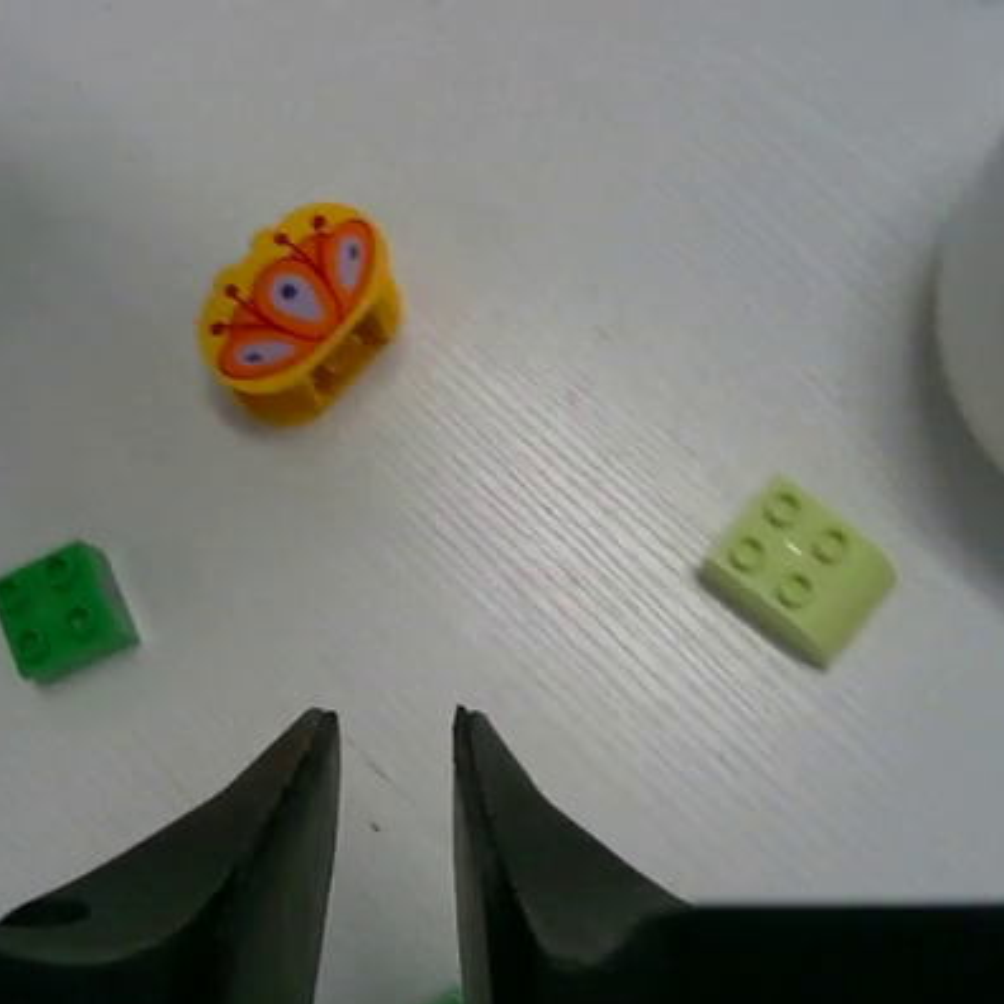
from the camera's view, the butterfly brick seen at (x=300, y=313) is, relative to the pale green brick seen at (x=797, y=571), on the left.
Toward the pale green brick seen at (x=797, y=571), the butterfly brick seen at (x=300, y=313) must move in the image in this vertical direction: down.
